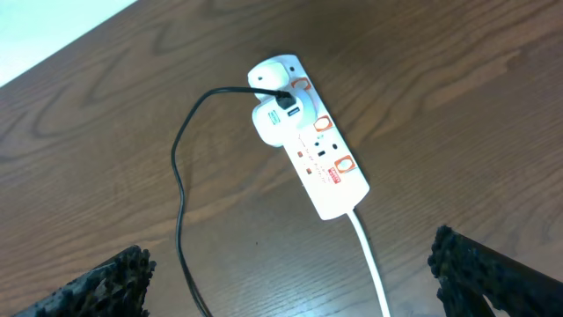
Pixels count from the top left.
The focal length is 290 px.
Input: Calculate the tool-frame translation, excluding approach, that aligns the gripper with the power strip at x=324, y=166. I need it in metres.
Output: 0.050 m to the right, then 0.075 m down.
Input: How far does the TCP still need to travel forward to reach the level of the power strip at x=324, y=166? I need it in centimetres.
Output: 22.1 cm.
